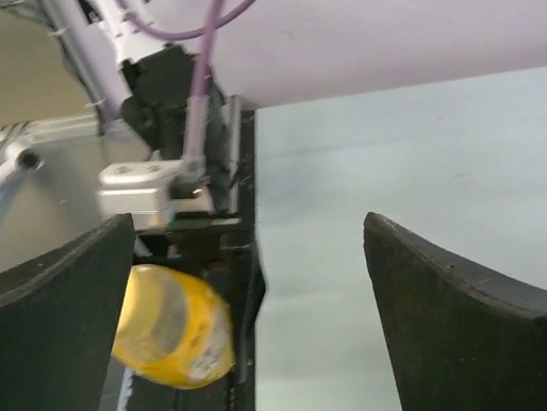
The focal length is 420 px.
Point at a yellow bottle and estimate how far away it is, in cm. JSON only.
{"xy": [175, 339], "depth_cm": 21.1}
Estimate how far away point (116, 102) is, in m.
0.904
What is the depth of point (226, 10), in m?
0.760
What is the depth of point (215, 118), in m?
0.343
